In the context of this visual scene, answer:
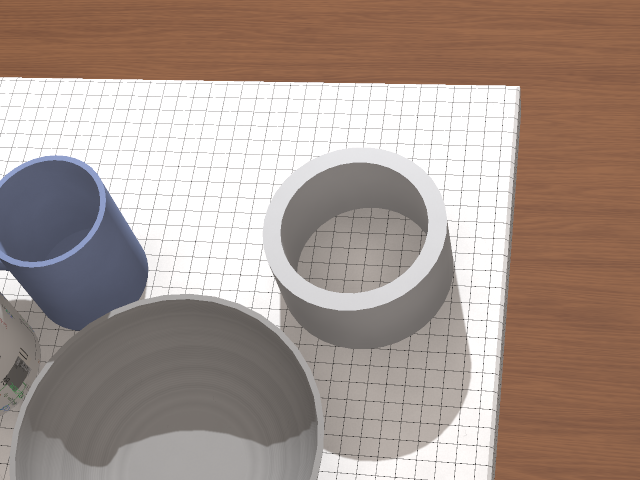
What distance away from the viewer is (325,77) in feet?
5.947

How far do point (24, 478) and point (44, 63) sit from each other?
54.28 inches

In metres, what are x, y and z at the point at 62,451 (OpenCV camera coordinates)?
(-0.131, 0.107, 0.640)

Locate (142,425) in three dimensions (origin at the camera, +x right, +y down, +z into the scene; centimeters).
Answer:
(-9.2, 9.6, 65.6)

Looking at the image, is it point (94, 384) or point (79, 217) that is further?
point (79, 217)

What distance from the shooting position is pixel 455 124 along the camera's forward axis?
28.27 inches

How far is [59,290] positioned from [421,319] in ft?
0.614

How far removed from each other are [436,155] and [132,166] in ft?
0.585

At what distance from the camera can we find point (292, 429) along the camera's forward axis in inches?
24.76

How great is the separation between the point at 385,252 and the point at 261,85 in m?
0.139

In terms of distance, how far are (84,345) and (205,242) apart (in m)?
0.100

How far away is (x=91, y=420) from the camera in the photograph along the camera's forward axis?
25.66 inches

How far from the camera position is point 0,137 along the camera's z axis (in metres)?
0.767

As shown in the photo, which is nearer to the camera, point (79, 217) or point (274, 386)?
point (274, 386)

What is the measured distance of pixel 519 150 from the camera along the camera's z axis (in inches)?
67.04

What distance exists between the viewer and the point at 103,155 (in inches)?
29.44

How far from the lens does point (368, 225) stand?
2.283 ft

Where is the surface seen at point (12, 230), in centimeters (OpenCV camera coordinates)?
(-16.4, -0.5, 67.5)

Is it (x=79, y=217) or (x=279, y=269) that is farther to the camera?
(x=79, y=217)

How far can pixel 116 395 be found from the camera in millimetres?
658

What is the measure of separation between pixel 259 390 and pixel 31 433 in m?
0.116
